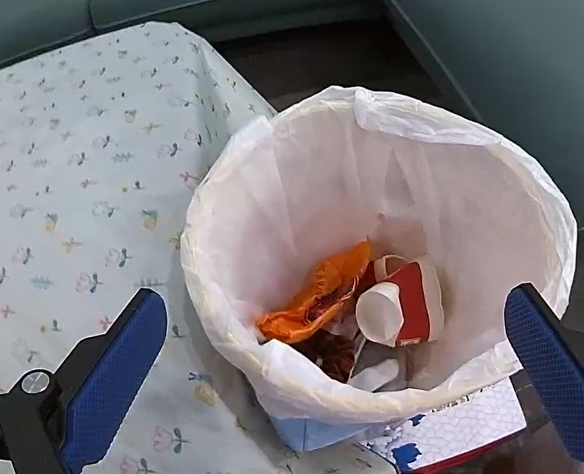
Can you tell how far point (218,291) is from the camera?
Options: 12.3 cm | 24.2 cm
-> 24.2 cm
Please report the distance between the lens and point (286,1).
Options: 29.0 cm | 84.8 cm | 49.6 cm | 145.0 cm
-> 84.8 cm
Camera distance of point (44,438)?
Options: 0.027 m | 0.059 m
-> 0.059 m
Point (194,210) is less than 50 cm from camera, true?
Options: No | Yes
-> Yes
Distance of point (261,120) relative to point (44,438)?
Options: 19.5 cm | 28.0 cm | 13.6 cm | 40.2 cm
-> 28.0 cm
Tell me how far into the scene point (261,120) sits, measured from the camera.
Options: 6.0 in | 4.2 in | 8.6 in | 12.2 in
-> 12.2 in
